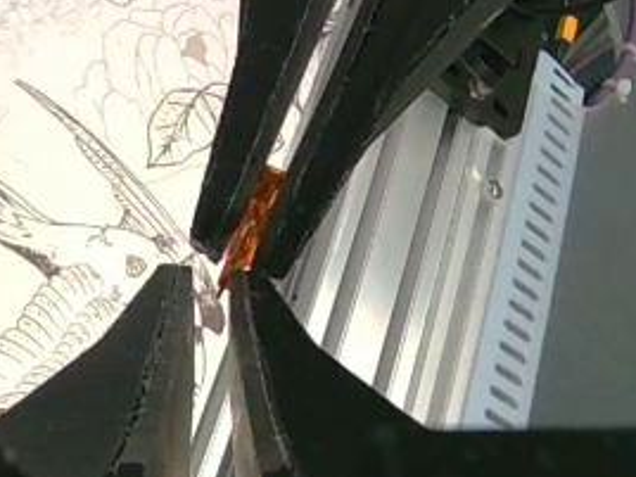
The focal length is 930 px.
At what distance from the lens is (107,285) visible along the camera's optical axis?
32.1 cm

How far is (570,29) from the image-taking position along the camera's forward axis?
52.5cm

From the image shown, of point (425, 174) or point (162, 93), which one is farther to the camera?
point (425, 174)

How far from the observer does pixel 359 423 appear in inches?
3.39

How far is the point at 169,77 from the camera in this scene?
1.163 feet

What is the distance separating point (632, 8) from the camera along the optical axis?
562mm

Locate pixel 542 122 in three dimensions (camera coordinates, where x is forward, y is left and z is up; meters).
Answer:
(0.490, -0.114, 0.061)

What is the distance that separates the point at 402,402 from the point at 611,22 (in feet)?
0.930

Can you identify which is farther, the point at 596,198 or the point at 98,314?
the point at 596,198

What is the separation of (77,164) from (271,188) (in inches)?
7.71

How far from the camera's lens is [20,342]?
0.974ft

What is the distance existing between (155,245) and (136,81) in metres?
0.063

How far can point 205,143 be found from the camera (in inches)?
14.15

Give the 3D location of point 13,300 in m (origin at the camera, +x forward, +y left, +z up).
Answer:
(0.298, 0.100, -0.020)

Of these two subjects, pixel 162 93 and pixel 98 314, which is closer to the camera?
pixel 98 314

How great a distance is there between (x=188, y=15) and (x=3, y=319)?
14.5 centimetres

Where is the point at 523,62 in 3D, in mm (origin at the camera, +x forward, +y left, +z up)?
(474, -102, 89)

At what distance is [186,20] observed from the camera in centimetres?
36.5

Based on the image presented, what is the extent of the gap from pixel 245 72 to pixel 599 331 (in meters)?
0.389

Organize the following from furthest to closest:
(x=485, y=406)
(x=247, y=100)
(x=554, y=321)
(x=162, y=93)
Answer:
(x=554, y=321)
(x=485, y=406)
(x=162, y=93)
(x=247, y=100)

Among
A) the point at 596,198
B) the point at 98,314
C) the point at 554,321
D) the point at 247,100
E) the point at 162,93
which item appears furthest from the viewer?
the point at 596,198

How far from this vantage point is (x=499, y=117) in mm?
460

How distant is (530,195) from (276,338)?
378mm
